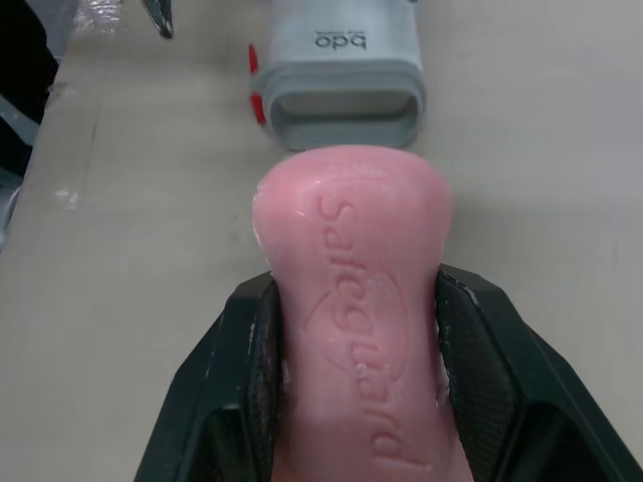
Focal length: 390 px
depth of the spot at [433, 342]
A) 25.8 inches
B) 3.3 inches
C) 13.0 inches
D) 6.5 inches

B)

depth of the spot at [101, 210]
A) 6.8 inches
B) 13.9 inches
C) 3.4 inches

A)

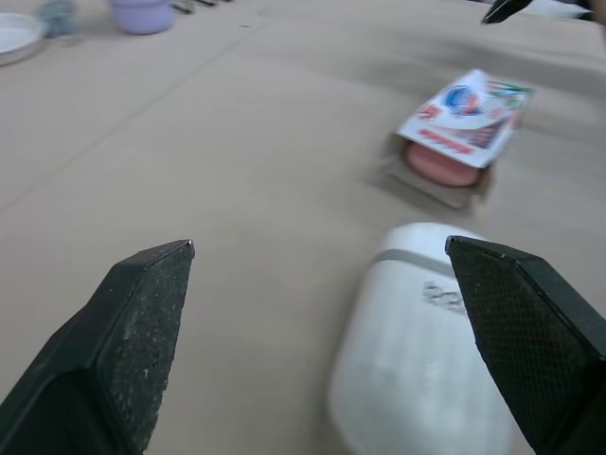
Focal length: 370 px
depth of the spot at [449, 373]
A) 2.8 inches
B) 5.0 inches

B)

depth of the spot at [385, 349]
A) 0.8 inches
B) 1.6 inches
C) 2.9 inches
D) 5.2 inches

D)

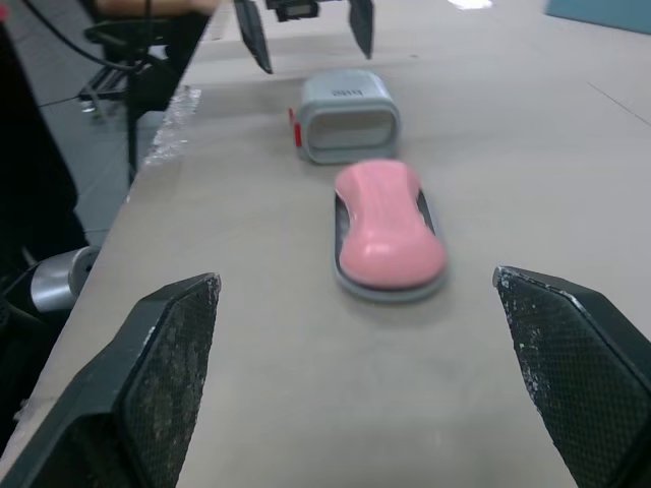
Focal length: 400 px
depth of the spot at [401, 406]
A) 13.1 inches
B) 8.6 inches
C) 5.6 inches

C)

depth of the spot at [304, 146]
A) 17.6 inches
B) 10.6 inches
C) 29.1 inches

B)

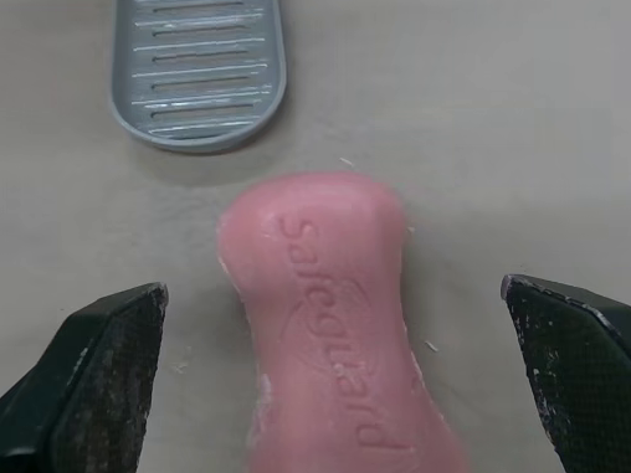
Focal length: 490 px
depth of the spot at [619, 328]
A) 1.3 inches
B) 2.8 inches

B)

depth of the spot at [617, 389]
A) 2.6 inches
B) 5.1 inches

A)

